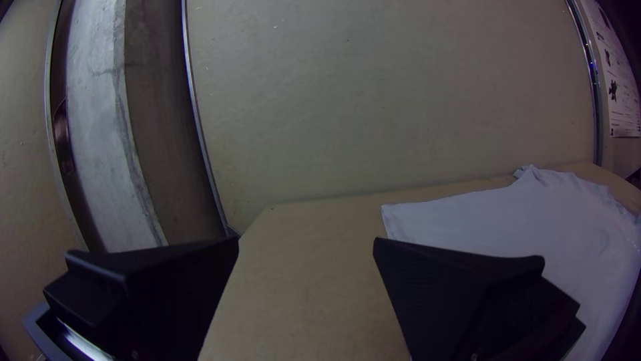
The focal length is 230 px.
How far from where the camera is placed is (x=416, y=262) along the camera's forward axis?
6.9cm

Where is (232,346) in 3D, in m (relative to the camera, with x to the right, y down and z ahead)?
(-0.084, 0.186, 0.204)

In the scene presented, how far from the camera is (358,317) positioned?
0.744 ft

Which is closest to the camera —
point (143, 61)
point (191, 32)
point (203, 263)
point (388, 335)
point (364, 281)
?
point (203, 263)

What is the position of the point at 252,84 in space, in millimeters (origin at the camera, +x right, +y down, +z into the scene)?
(-137, -254, 546)

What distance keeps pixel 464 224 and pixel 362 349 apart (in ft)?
0.862

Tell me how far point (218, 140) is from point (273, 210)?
254mm

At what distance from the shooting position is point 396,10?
42.3cm

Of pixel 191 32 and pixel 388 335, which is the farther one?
pixel 191 32

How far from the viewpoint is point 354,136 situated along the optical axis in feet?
1.787

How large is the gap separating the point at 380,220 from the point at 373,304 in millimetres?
205

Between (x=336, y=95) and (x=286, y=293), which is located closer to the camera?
(x=286, y=293)

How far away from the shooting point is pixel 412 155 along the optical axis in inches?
20.85

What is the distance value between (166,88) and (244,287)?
55.5 centimetres

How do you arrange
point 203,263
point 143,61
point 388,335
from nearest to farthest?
point 203,263, point 388,335, point 143,61

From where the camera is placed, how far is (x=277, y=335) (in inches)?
8.64

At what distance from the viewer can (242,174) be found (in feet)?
2.073

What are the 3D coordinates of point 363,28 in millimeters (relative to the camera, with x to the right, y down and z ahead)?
(140, -377, 458)

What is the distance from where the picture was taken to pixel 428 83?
1.538ft

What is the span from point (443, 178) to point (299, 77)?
449 mm

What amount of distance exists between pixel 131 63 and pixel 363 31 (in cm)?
58.4

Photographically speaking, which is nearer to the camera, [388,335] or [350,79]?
[388,335]

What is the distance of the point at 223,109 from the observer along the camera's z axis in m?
0.583
